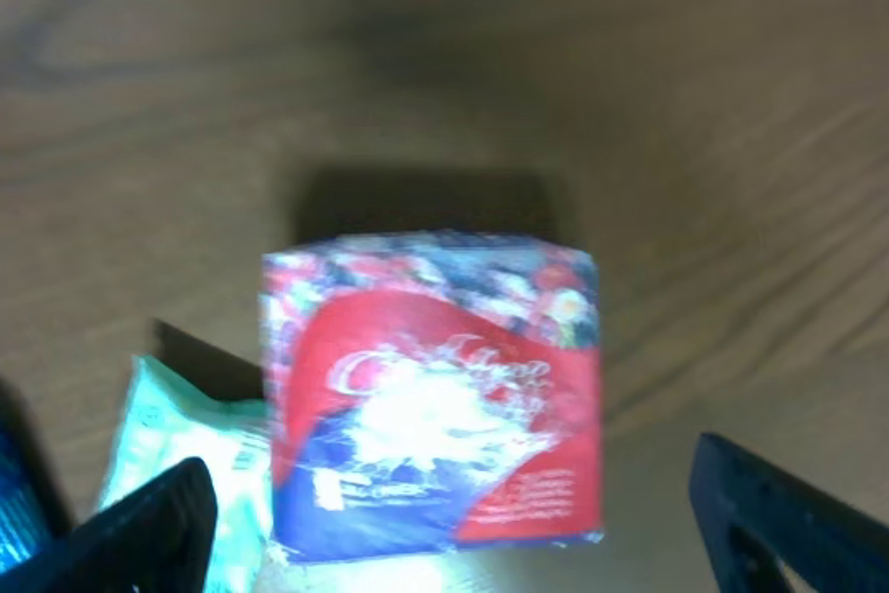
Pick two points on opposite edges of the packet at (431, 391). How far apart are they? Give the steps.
Real size ≈ 10.2 cm
Endpoints: (427, 234), (437, 550)
Apparent size = √((437 - 427)² + (550 - 234)²) = 316 px
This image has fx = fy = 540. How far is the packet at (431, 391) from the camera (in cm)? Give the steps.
Distance from the camera = focal length × real size / apparent size = 540 × 10.2 / 316 = 17.4 cm
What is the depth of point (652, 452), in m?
0.27
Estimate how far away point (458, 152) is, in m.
0.25
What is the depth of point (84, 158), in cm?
23.5
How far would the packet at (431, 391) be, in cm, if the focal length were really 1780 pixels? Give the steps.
Distance from the camera = focal length × real size / apparent size = 1780 × 10.2 / 316 = 57.5 cm
